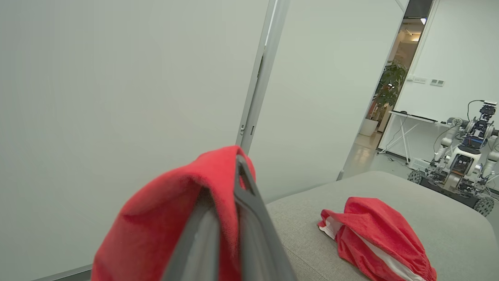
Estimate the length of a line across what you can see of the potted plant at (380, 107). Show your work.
True size ≈ 134.4 cm
Edges: (369, 136), (399, 63)
Apparent size = √((399 − 369)² + (136 − 63)²) = 79 px
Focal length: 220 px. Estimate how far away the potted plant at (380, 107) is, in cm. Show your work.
Depth = focal length × true size / apparent size = 220 × 134.4 / 79 = 374.3 cm
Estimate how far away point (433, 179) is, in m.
2.016
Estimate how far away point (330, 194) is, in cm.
71.0
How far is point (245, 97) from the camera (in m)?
0.735
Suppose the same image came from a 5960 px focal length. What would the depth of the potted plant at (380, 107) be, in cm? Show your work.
Depth = focal length × true size / apparent size = 5960 × 134.4 / 79 = 10139.5 cm
